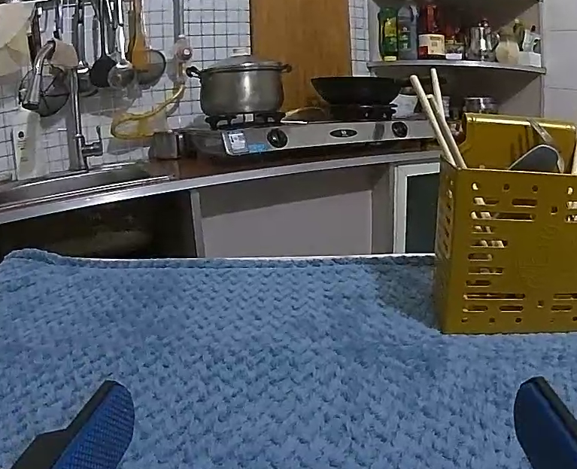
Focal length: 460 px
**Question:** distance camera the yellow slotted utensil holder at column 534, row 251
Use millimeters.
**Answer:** approx. 313 millimeters

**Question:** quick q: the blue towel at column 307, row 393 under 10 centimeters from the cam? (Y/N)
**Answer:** N

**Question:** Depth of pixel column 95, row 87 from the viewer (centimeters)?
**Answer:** approx. 133.2 centimeters

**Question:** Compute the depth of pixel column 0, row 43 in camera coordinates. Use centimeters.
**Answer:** approx. 108.2 centimeters

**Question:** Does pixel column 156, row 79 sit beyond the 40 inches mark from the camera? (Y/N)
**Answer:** Y

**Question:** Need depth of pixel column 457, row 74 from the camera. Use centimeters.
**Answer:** approx. 190.3 centimeters

